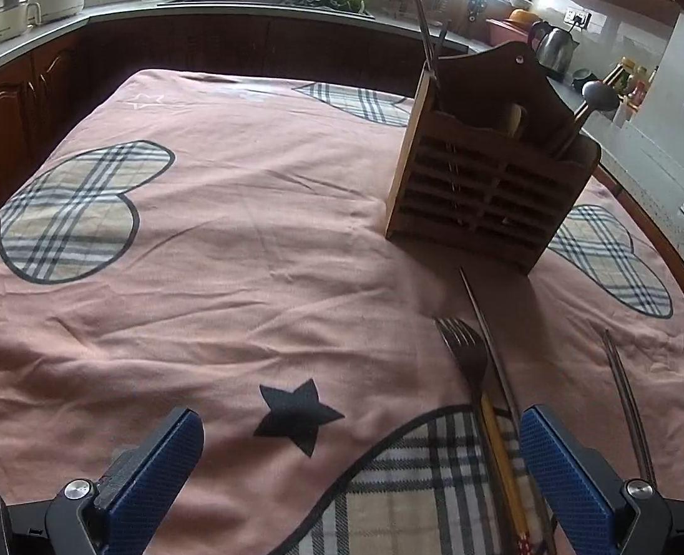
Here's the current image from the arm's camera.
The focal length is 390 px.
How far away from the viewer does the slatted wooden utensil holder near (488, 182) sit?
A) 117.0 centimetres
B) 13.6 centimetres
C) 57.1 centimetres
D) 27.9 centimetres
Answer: D
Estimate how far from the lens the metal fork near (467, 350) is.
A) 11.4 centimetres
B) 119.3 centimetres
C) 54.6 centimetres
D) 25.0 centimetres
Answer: D
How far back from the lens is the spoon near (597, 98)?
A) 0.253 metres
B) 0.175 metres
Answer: A
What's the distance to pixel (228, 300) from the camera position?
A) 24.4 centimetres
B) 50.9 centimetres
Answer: A
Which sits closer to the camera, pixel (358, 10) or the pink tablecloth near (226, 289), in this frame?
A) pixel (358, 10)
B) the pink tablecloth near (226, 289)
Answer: B
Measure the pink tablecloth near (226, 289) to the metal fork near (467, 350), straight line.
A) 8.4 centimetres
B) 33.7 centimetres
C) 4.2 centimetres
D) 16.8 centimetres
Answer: D
